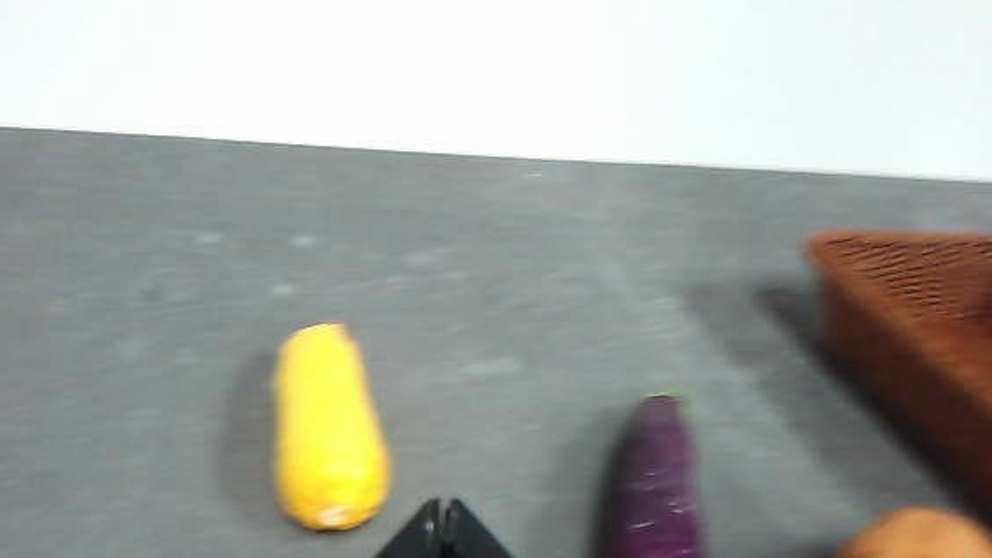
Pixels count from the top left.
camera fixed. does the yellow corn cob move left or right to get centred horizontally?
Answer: right
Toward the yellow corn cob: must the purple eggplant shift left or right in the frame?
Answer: left
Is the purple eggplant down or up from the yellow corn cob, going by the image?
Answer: down
